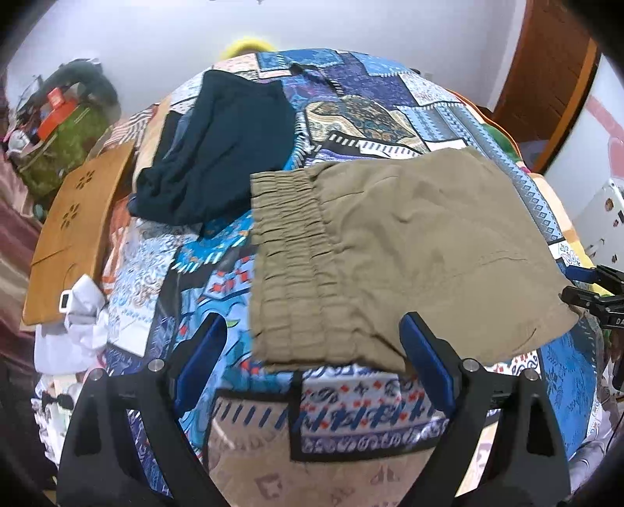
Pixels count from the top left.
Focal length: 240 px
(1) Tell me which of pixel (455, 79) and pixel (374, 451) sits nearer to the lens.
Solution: pixel (374, 451)
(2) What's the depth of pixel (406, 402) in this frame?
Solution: 0.098 meters
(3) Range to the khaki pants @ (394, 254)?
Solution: 0.146 meters
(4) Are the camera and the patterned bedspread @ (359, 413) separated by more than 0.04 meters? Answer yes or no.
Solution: yes
